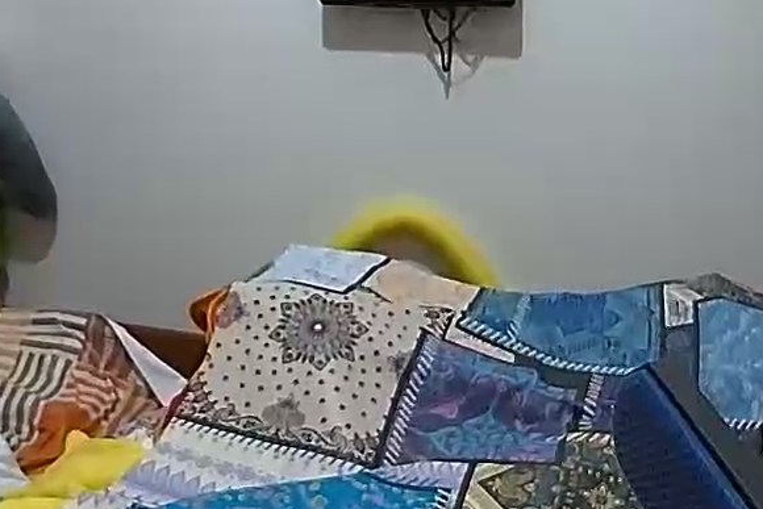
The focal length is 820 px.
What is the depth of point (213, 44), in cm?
180.6
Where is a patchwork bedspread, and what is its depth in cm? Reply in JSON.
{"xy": [382, 499], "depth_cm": 62.5}
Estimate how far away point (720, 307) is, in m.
0.886
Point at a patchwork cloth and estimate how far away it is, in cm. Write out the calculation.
Position in the image: (301, 367)
Edges: (211, 335), (395, 388)
Apparent size = sqrt((395 - 211)^2 + (388 - 335)^2) = 191 px
Physical size ≈ 21.6 cm
Distance = focal length * physical size / apparent size = 820 * 21.6 / 191 = 92.7 cm
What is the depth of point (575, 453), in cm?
65.1
